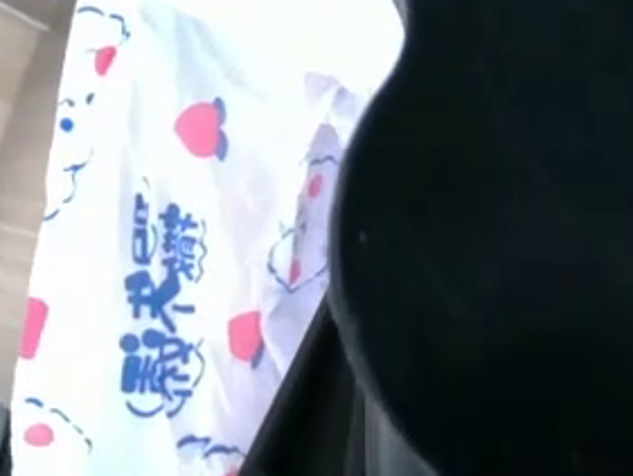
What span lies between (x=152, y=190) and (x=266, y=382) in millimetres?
108

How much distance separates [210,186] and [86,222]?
2.66 inches

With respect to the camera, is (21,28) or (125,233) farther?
(21,28)

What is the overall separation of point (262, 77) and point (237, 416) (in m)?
0.171

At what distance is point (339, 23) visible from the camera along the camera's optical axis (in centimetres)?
33.5

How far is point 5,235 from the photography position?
72.5cm

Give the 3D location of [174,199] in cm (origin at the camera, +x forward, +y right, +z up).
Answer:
(37.7, -6.7, 1.8)

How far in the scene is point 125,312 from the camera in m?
0.350

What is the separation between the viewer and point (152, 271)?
36.3 cm

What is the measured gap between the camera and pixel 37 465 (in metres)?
0.306

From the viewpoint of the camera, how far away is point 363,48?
1.143 feet

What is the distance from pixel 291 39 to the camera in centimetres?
36.1

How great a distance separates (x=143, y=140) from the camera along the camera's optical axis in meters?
0.364

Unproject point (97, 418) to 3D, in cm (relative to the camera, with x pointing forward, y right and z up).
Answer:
(33.3, -9.3, -7.9)

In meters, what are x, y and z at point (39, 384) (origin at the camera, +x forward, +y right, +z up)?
(0.319, -0.111, -0.061)

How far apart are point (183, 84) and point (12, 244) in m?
0.401

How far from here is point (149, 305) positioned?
36.0 cm

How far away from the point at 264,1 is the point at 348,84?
0.066 m
